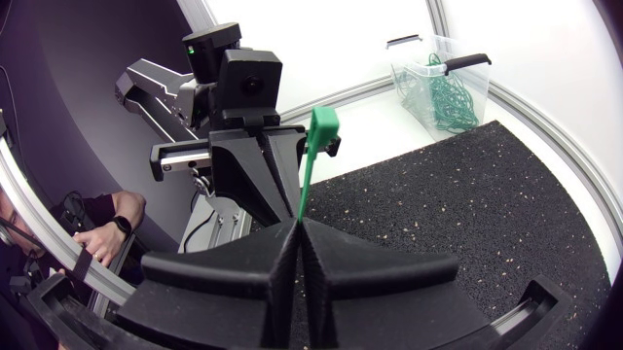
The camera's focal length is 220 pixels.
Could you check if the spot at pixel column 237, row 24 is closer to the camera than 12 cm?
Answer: no
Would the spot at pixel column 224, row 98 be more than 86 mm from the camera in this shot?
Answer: yes
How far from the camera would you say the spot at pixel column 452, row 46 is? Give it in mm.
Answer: 391
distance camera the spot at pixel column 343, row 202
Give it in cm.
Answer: 38.3
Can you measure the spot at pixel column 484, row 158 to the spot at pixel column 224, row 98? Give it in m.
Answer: 0.424
